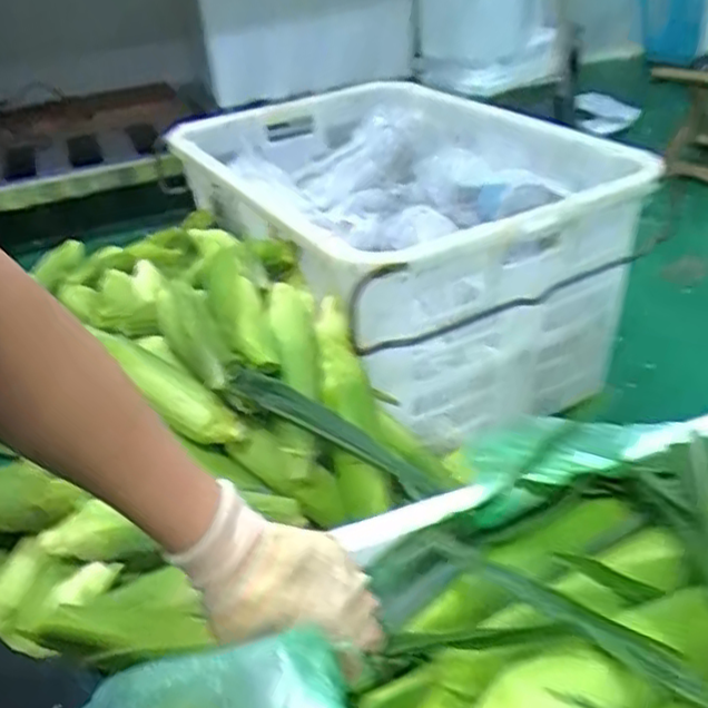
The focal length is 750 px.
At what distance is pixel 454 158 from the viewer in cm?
116.1

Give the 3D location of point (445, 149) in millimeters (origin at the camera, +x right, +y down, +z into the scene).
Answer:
(147, -327, 1200)

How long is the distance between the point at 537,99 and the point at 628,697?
172.0 centimetres

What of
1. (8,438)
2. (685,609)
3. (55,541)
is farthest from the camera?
(55,541)

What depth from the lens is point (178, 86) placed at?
189.5cm

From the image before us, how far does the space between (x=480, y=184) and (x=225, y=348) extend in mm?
472

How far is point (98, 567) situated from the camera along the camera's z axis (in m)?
0.709

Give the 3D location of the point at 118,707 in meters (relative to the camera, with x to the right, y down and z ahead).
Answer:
(-0.099, 0.148, 0.314)

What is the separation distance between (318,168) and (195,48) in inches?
30.82

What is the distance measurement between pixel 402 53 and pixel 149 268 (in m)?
1.052

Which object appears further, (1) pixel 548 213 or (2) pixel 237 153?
(2) pixel 237 153

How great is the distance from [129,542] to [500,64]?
143.2 centimetres

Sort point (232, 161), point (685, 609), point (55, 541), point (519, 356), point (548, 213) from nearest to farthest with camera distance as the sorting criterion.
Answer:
point (685, 609) < point (55, 541) < point (548, 213) < point (519, 356) < point (232, 161)

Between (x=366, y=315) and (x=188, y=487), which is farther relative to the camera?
(x=366, y=315)

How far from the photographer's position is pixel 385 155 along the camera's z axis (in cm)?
127.9

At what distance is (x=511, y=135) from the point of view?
3.688ft

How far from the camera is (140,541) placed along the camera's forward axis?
711mm

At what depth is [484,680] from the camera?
46.3 centimetres

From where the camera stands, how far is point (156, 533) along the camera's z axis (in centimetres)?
42.4

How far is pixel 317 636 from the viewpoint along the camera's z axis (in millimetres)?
428

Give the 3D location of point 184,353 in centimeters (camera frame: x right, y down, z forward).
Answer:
(-19.1, -0.1, 84.3)

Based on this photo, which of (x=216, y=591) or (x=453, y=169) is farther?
(x=453, y=169)

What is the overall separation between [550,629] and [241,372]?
41.8 cm
